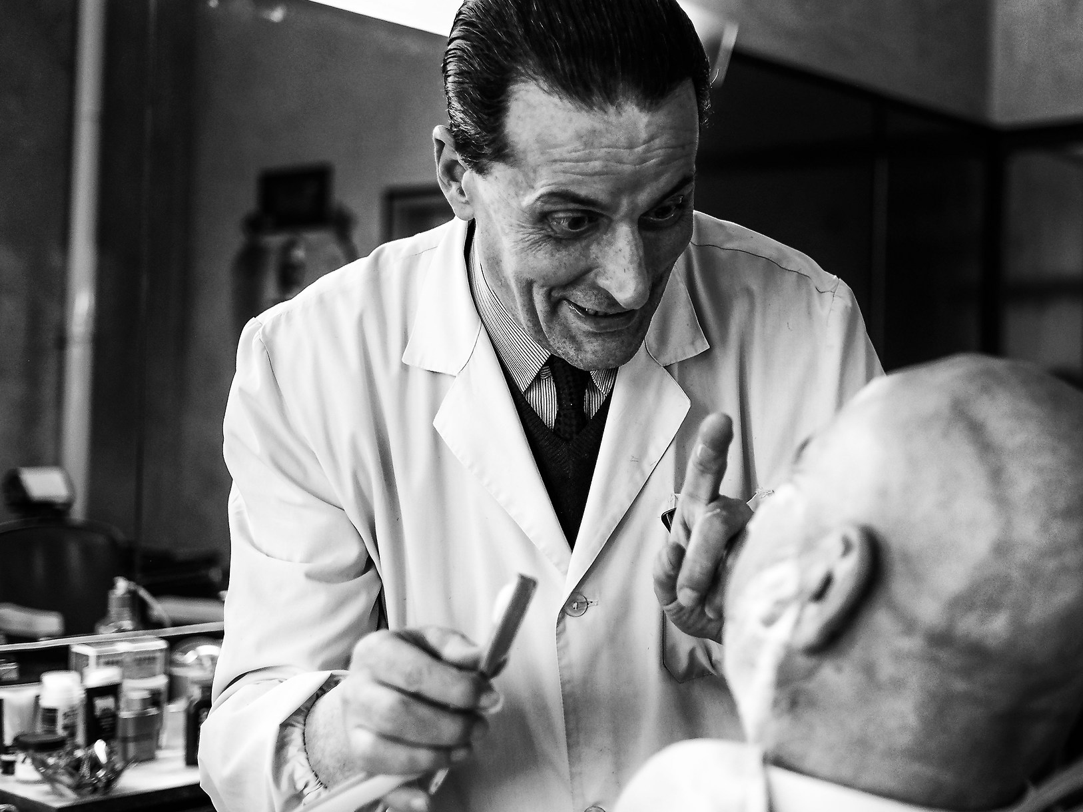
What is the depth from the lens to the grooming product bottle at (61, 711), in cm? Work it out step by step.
Opposite edges: (66, 670), (63, 735)
True span parallel to the image plane ≈ 8.6 cm
Apparent span = sqrt((66 - 63)^2 + (735 - 670)^2) = 65 px
Focal length ≈ 1550 px
Distance = focal length * true span / apparent span = 1550 * 8.6 / 65 = 205.1 cm
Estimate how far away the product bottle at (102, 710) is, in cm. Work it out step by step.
Opposite edges: (111, 666), (111, 745)
True span parallel to the image plane ≈ 10.6 cm
Apparent span = 745 - 666 = 79 px
Distance = focal length * true span / apparent span = 1550 * 10.6 / 79 = 208.0 cm
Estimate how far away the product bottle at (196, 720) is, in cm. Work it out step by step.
Opposite edges: (205, 685), (186, 765)
True span parallel to the image plane ≈ 11.0 cm
Apparent span = sqrt((205 - 186)^2 + (765 - 685)^2) = 82 px
Distance = focal length * true span / apparent span = 1550 * 11.0 / 82 = 207.9 cm
